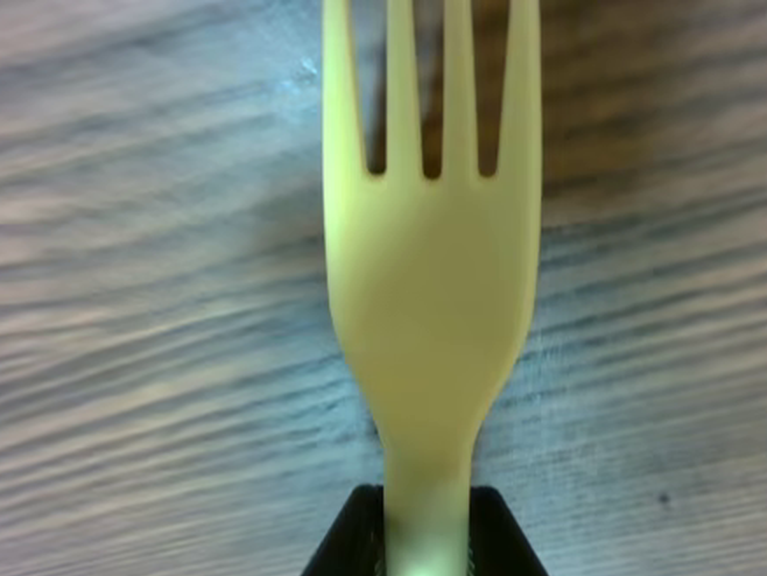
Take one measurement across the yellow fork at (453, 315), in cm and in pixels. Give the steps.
True size ≈ 2.7 cm
Edge pixels: (333, 315), (529, 315)
Apparent size = 529 - 333 = 196 px
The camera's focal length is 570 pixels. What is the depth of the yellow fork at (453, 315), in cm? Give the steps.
Distance = focal length · true size / apparent size = 570 · 2.7 / 196 = 7.9 cm
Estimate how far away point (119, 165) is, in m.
0.080
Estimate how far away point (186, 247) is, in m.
0.086
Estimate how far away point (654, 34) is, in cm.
7.2
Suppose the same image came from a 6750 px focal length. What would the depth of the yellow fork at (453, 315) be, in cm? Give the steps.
Distance = focal length · true size / apparent size = 6750 · 2.7 / 196 = 93.0 cm
